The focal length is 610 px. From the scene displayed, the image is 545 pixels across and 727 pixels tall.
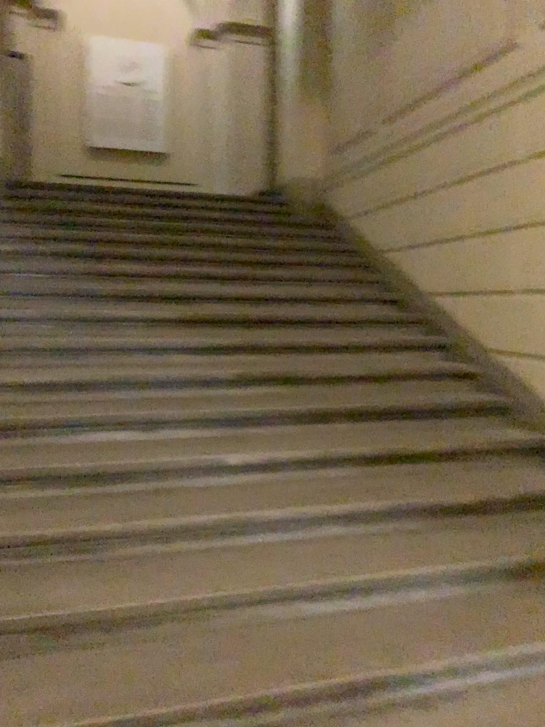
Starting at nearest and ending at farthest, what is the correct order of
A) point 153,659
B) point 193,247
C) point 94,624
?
point 153,659
point 94,624
point 193,247

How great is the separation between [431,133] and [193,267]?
189cm

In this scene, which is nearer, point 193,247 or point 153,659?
point 153,659

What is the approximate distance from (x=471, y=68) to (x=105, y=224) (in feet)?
9.44

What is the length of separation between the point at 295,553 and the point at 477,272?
2.30 m

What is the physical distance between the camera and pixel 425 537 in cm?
238

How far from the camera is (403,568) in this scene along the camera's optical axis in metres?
2.20

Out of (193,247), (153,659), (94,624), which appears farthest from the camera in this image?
(193,247)

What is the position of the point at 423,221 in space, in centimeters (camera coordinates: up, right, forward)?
(98, 105, 427)

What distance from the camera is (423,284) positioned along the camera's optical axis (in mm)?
4270

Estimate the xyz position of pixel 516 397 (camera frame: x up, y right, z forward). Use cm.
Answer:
(-19, 130, 325)

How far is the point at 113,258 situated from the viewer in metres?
4.33

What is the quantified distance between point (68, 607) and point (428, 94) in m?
3.93

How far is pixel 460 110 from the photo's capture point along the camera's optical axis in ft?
12.7

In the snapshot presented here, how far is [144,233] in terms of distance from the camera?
4758 millimetres

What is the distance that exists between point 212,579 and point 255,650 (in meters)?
0.27

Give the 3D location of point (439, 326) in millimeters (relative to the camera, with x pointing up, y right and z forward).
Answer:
(228, 1090, 3986)

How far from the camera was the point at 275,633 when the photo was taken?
1.93 meters

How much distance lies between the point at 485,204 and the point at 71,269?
2.70 meters

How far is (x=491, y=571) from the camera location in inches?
89.5

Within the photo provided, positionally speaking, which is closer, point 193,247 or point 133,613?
point 133,613

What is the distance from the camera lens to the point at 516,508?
8.56ft
